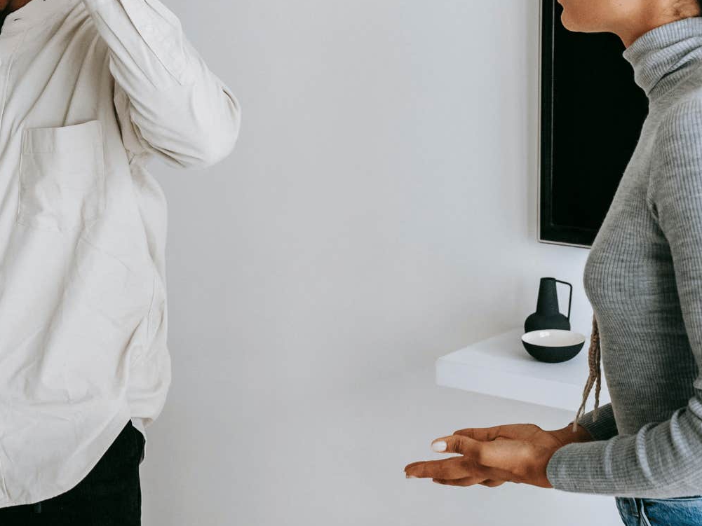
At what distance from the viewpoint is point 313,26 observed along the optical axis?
2.55 m

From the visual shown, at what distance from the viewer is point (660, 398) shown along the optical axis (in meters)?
1.02

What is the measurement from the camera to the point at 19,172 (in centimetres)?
147

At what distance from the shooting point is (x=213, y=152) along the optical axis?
1.37 m

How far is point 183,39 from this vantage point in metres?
1.31

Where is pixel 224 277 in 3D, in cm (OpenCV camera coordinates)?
(-31, 4, 281)

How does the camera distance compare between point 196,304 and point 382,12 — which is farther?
point 196,304

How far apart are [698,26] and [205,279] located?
1.96 meters

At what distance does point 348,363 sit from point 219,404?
433 millimetres

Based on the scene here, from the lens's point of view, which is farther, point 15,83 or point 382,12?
point 382,12

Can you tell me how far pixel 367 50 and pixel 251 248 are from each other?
0.58 meters

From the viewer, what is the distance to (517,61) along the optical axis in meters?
2.27

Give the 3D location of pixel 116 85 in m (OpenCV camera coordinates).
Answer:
(-0.31, -0.23, 1.49)

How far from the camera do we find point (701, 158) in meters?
0.90

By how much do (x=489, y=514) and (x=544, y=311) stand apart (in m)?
0.52

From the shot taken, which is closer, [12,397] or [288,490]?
[12,397]

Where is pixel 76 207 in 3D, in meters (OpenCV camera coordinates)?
(-0.35, -0.07, 1.47)

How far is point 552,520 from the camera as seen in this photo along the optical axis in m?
2.36

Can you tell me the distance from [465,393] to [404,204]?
1.39 ft

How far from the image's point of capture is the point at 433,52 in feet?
7.81

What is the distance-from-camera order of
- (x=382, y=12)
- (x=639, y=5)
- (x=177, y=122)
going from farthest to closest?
(x=382, y=12)
(x=177, y=122)
(x=639, y=5)

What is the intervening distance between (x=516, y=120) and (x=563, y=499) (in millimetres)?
768

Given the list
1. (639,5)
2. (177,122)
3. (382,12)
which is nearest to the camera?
(639,5)
